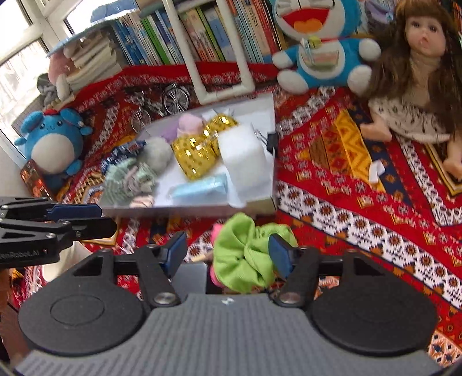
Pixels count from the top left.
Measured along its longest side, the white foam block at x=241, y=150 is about 8 cm.
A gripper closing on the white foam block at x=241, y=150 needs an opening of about 5 cm.
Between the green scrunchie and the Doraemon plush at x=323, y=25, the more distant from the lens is the Doraemon plush.
